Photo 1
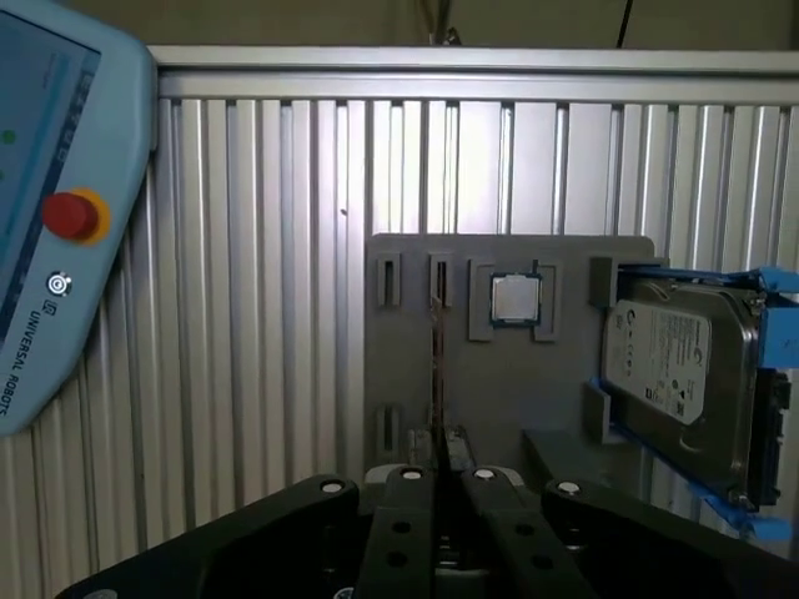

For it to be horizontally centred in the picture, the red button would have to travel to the right.
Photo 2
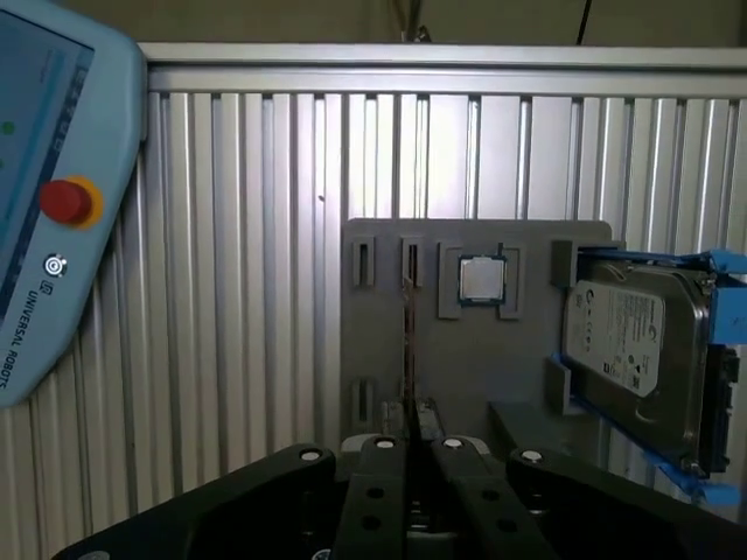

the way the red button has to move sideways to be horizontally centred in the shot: right.
